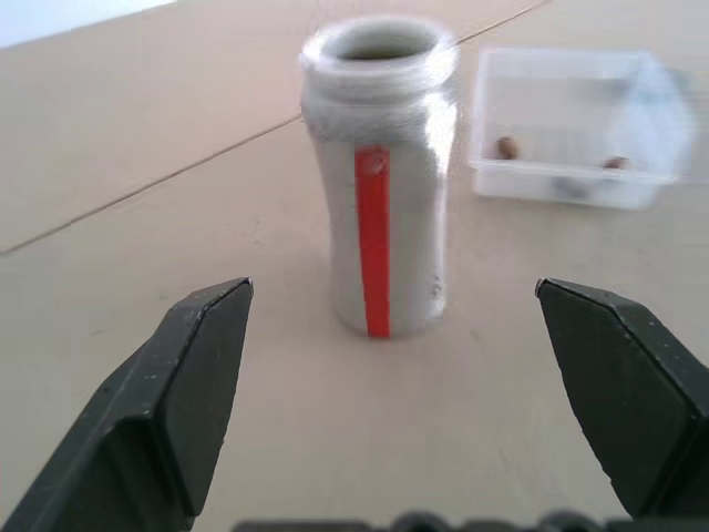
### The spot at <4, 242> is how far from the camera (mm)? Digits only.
266

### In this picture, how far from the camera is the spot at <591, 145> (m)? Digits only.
0.292

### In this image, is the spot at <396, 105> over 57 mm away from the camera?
yep

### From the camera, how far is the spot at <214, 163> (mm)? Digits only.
314

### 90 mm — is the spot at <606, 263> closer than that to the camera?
nope

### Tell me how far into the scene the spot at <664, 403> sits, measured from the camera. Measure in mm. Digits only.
64

